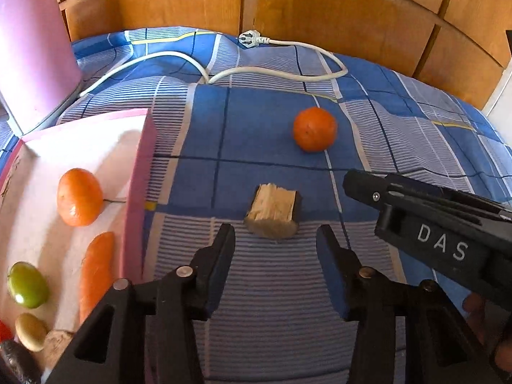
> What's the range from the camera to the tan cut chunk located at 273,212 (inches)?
About 4.9 inches.
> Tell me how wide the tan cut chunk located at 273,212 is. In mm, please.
Probably around 27 millimetres.
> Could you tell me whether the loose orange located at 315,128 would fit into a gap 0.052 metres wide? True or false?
true
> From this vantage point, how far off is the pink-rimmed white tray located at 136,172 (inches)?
The camera is 4.8 inches from the pink-rimmed white tray located at 136,172.
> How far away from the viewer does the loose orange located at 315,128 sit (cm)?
Somewhere near 17.8 centimetres.
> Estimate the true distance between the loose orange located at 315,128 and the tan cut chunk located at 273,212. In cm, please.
Around 8.7 centimetres, point to point.
